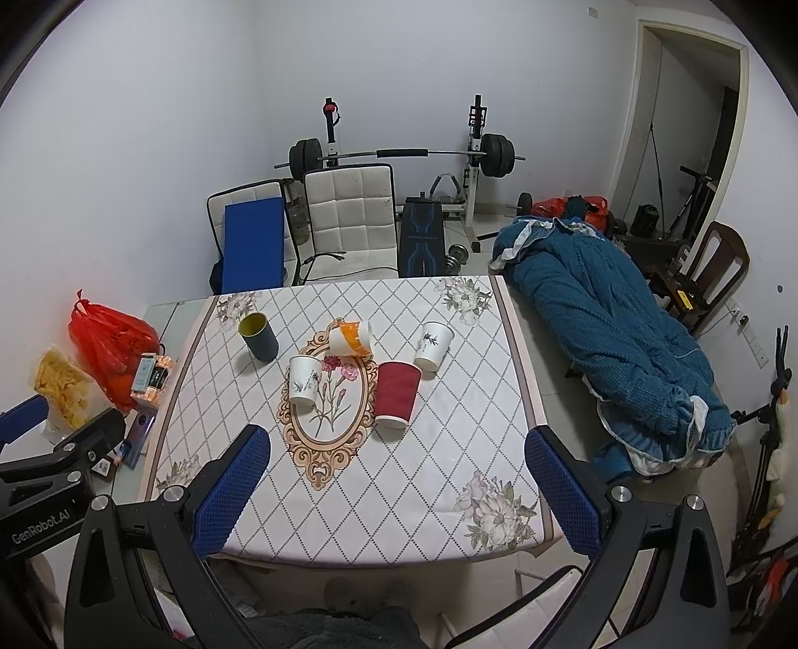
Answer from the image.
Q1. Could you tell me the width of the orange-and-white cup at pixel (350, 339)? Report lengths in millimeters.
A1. 92 millimeters

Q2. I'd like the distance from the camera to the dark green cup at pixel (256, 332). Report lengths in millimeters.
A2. 658 millimeters

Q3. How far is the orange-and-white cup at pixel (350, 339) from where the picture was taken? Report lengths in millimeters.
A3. 643 millimeters

